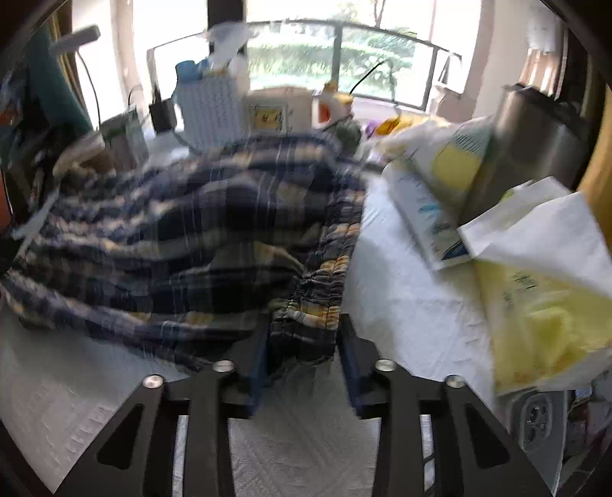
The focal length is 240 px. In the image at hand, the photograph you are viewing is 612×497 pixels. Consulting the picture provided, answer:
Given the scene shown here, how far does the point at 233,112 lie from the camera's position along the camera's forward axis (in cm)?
27.2

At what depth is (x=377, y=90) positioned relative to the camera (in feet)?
4.881

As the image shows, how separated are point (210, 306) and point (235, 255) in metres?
0.035

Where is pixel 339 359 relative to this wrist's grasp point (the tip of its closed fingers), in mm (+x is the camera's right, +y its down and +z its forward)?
(20, 24, 4)

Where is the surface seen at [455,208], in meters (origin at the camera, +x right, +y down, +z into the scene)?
(0.156, -0.053, 0.200)

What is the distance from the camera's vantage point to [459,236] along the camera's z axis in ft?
0.586

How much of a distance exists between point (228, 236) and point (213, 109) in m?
0.248

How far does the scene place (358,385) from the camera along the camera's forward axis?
71 millimetres

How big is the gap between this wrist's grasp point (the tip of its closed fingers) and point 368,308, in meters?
0.051

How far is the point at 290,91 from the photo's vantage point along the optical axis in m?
0.315

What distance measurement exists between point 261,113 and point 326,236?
0.828 feet

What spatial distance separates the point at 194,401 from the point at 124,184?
29.9 cm

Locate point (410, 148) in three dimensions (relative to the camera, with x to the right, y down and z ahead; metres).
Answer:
(0.094, -0.099, 0.176)

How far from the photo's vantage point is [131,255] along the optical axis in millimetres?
147

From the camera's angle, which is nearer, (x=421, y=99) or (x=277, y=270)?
(x=277, y=270)

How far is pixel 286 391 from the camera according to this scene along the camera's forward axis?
0.121 meters

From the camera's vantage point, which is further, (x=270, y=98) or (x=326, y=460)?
(x=270, y=98)

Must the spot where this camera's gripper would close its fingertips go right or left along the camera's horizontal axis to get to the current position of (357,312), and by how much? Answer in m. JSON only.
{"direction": "right", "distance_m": 0.035}

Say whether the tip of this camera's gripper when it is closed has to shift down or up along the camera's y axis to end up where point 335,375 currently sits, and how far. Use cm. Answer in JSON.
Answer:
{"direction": "down", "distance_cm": 3.2}

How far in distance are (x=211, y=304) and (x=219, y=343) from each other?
0.024 metres

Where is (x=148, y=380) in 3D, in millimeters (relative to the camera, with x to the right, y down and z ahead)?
(-54, 42, 61)

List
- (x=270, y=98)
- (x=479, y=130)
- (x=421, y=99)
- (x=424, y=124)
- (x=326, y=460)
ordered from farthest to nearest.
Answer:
(x=421, y=99) → (x=270, y=98) → (x=424, y=124) → (x=479, y=130) → (x=326, y=460)

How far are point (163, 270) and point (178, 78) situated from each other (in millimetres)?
282

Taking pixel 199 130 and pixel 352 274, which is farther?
pixel 199 130

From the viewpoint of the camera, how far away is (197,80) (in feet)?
0.732

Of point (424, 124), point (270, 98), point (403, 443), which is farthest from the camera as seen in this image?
point (270, 98)

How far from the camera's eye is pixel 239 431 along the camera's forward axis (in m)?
0.104
